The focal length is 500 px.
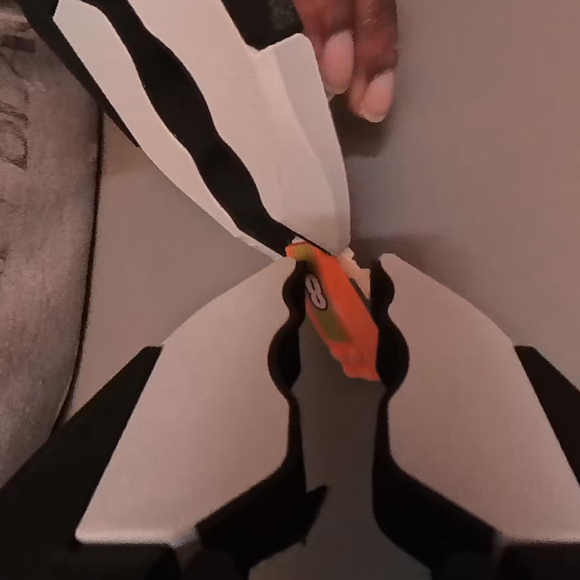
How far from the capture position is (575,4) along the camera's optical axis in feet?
0.473

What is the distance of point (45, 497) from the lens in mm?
71

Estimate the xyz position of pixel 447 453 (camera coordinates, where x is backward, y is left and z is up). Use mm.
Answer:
(-71, -24, -25)

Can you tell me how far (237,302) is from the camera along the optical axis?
0.358ft

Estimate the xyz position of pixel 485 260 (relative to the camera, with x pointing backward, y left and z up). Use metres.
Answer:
(-0.152, -0.063, 0.009)

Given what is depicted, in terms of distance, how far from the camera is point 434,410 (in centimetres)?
7.9

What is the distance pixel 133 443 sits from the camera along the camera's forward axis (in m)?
0.078

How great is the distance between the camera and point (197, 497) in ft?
0.226

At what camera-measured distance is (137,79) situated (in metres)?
0.136

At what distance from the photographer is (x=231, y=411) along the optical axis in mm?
82

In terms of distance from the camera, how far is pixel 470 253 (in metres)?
0.155
